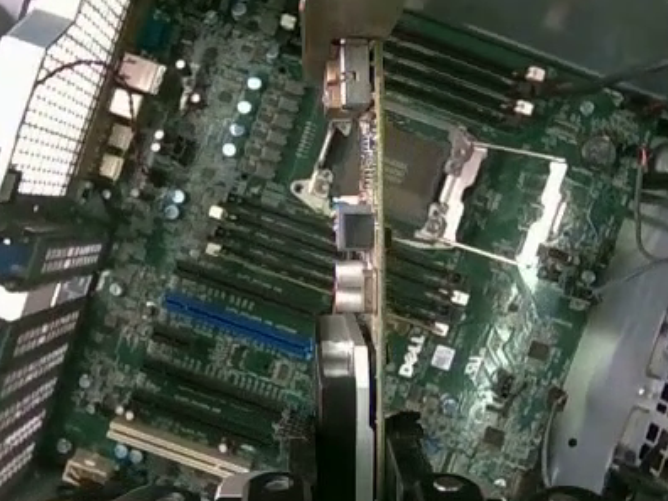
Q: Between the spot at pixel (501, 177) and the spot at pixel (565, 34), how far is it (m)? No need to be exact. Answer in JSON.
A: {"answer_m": 0.09}
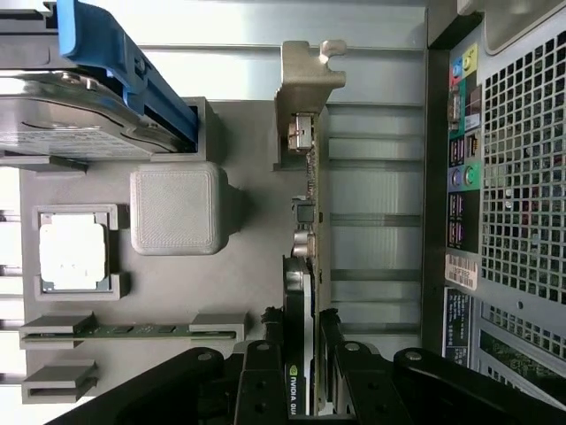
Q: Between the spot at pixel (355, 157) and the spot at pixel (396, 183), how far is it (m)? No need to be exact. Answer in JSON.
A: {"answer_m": 0.04}
